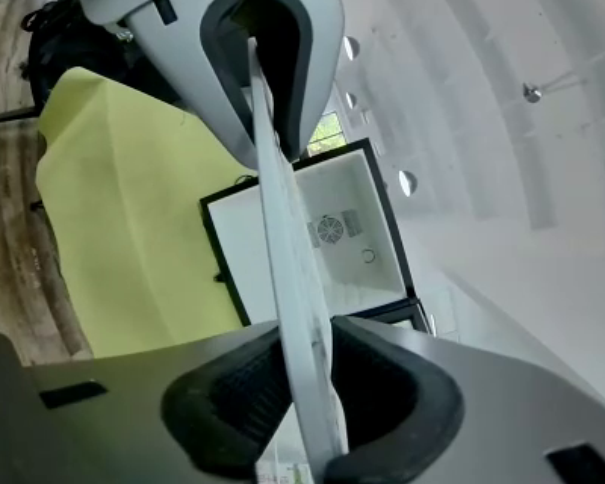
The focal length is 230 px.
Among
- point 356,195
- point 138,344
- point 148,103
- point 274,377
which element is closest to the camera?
point 274,377

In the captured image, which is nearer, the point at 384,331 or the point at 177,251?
the point at 384,331

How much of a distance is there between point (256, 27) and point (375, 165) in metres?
0.438

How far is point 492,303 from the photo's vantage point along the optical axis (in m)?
1.991

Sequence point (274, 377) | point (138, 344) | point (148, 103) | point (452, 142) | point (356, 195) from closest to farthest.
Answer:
point (274, 377) → point (138, 344) → point (148, 103) → point (356, 195) → point (452, 142)

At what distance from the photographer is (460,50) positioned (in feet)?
6.692

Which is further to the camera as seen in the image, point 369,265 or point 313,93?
point 369,265

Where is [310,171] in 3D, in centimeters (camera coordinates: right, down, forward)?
(1.9, -16.7, 52.4)

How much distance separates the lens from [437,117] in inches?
118.99

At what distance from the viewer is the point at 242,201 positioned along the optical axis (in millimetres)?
568

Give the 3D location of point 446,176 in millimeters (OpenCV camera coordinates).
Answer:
(2592, -1120, 3510)

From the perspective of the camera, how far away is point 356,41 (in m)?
3.494

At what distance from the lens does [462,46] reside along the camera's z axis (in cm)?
197.7

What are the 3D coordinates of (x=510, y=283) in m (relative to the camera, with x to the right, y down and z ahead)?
(2.266, 0.551, 1.979)

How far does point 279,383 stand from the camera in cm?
8.8

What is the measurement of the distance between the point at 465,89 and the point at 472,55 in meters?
0.519

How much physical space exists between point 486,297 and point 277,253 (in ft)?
9.627

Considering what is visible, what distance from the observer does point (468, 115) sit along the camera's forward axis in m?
2.534

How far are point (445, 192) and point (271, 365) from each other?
14.884 ft

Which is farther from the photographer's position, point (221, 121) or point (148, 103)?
point (148, 103)

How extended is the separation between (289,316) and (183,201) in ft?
1.870

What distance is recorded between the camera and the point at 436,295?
3.607 meters

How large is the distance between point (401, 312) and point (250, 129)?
19.99 inches
